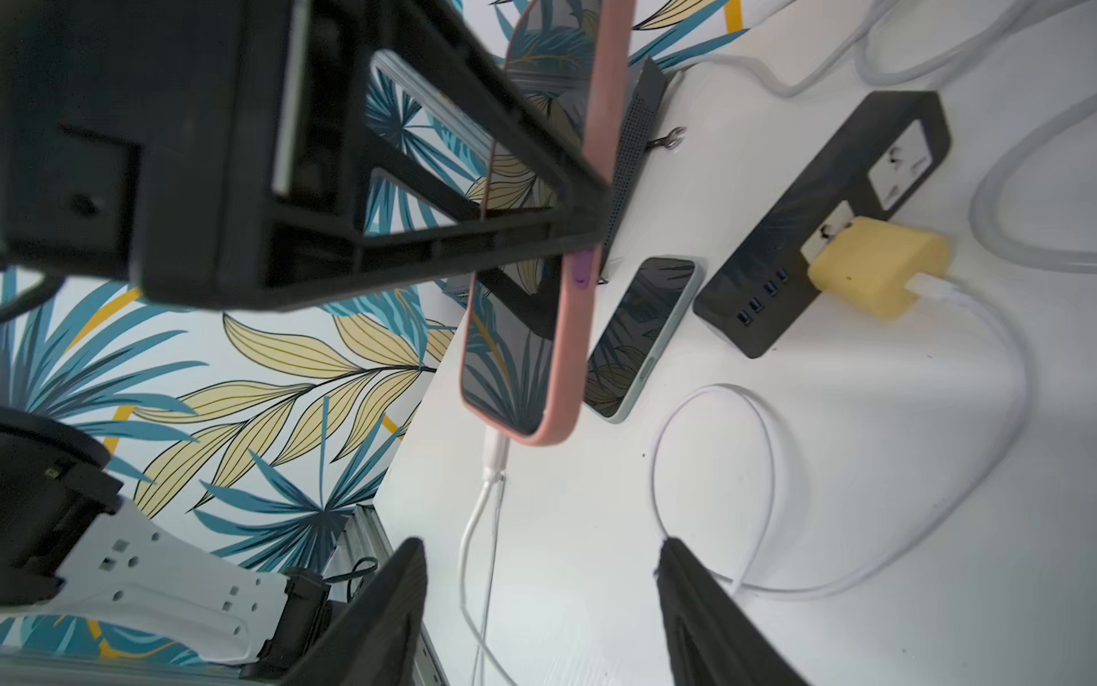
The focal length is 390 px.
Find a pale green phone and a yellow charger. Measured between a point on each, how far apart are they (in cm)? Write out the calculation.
Pale green phone: pixel (641, 339), depth ~ 33.4 cm
Yellow charger: pixel (878, 272), depth ~ 19.7 cm
Difference in the image plane ~ 9.2 cm
Depth difference = 33.4 - 19.7 = 13.7 cm
Total distance = sqrt(difference in the image plane**2 + depth difference**2) = sqrt(9.2**2 + 13.7**2) = 16.5 cm
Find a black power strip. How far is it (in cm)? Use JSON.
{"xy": [831, 220], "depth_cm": 21.7}
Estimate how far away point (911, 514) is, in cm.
16.8
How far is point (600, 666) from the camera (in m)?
0.243
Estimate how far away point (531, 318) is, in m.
0.117
